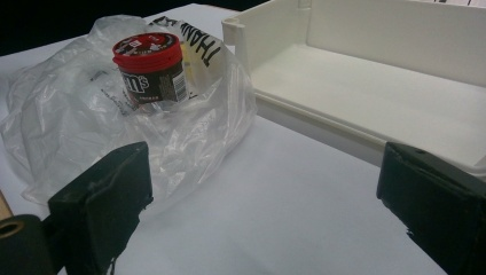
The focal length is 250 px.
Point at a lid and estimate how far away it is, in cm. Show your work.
Position in the image: (147, 52)
Edge pixels: (113, 59), (179, 45)
Apparent size = sqrt((179 - 113)**2 + (59 - 45)**2) = 67 px
True size ~ 6.3 cm
Depth = focal length * true size / apparent size = 250 * 6.3 / 67 = 23.5 cm
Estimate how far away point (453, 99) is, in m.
0.28
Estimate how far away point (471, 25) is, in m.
0.28
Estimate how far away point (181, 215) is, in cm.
18.5
